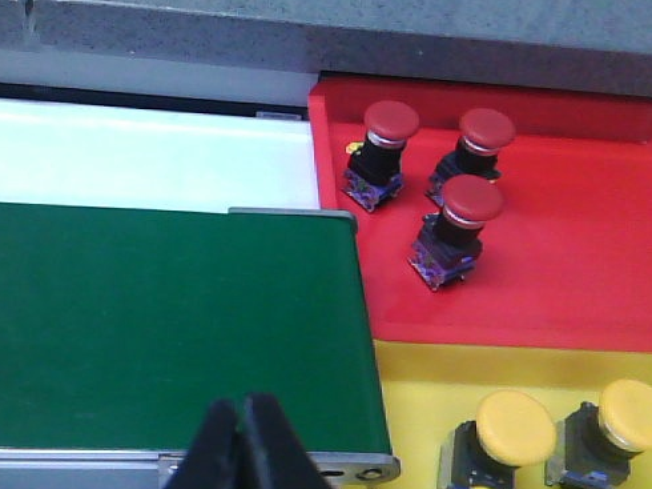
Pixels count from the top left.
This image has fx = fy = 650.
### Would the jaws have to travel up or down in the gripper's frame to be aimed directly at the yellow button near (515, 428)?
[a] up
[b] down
[b] down

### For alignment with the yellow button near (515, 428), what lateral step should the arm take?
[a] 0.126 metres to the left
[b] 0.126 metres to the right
[b] 0.126 metres to the right

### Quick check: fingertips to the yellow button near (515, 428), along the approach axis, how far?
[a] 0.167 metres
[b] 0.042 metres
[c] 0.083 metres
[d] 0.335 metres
[a] 0.167 metres

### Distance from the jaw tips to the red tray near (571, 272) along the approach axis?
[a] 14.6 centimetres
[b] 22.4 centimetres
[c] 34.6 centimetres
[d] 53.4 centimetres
[c] 34.6 centimetres

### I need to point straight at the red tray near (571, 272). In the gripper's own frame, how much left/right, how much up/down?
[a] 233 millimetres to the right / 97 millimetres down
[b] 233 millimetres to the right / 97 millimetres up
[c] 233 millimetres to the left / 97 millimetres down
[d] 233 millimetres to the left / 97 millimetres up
[a] 233 millimetres to the right / 97 millimetres down

